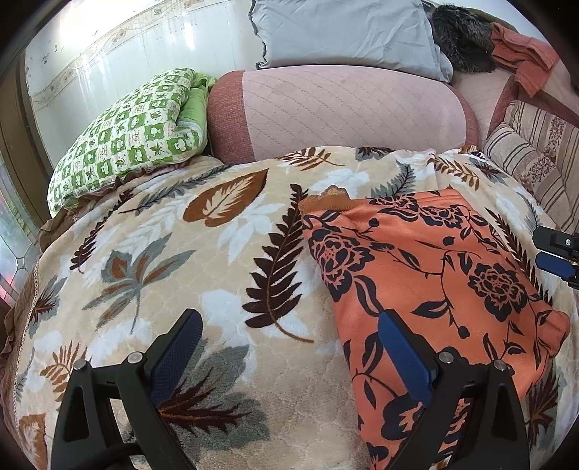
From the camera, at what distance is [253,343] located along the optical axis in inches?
7.29

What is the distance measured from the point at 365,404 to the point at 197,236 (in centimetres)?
27.6

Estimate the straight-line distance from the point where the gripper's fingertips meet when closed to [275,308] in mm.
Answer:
82

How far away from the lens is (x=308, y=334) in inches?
7.42

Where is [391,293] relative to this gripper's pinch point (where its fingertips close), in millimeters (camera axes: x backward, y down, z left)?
(-9, -4, -71)

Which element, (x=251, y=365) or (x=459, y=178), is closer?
(x=251, y=365)

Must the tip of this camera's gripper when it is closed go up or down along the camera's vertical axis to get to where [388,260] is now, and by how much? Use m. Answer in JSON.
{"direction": "up", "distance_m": 0.026}

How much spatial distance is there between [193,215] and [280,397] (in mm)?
282

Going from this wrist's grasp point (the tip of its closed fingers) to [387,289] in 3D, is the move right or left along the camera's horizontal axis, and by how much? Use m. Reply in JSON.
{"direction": "right", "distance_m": 0.069}

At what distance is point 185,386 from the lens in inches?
6.08

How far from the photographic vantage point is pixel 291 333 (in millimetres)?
190

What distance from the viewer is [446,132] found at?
1.471 ft

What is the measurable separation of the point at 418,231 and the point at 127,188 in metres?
0.502

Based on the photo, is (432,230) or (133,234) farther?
(133,234)

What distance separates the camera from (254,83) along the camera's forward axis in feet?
1.334

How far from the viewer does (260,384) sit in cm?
15.8

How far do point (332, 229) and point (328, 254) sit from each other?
34 mm

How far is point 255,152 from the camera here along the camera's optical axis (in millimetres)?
465

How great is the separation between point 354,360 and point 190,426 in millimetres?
147

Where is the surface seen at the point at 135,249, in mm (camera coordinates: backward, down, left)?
(-278, 2, 232)

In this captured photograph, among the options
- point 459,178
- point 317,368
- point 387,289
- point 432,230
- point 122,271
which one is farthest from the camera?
point 459,178

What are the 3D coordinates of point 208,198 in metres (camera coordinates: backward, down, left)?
(-0.347, -0.083, 0.133)

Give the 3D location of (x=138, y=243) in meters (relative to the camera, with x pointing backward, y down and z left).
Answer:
(-0.286, -0.007, 0.231)

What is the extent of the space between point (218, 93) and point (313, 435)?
0.630m

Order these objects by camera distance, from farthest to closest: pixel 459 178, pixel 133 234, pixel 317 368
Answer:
1. pixel 459 178
2. pixel 133 234
3. pixel 317 368

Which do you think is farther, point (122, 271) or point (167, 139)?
point (167, 139)

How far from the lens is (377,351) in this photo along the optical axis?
0.396ft
